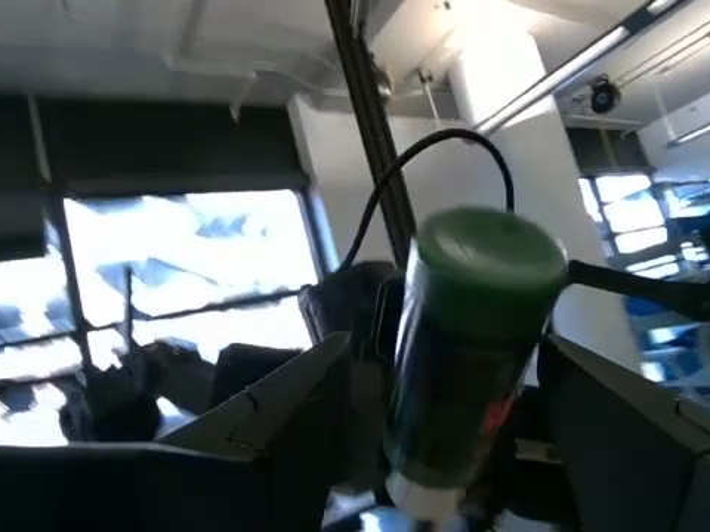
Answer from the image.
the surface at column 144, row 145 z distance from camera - 10 ft.
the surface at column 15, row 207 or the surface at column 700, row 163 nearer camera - The surface at column 15, row 207.
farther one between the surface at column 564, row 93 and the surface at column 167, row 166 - The surface at column 564, row 93.
